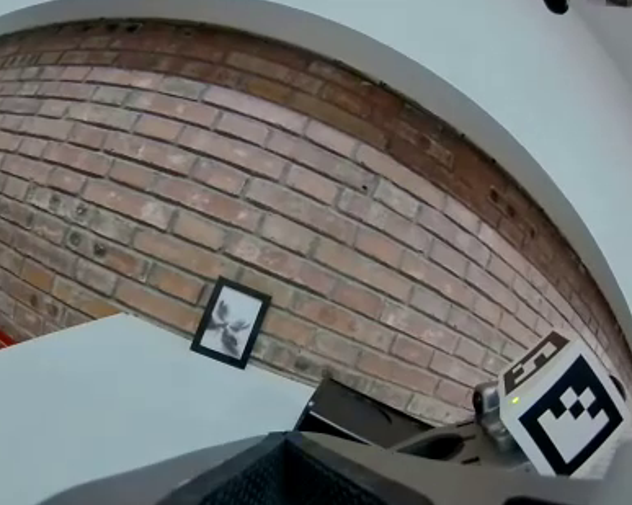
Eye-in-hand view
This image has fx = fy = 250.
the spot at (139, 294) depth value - 42.2 centimeters.
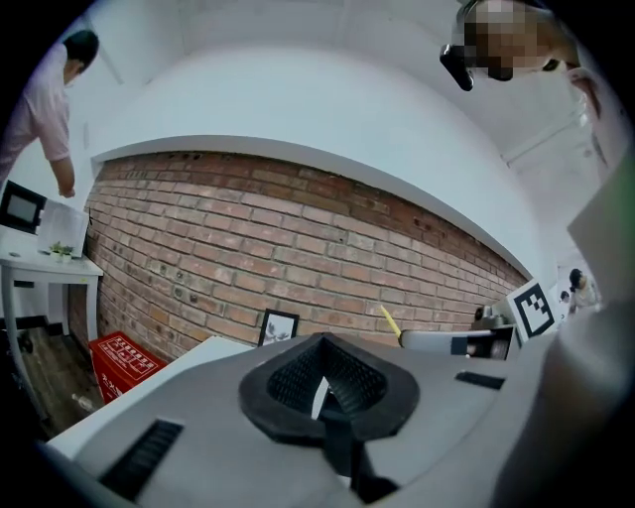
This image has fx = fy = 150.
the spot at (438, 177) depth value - 50.2 centimeters.
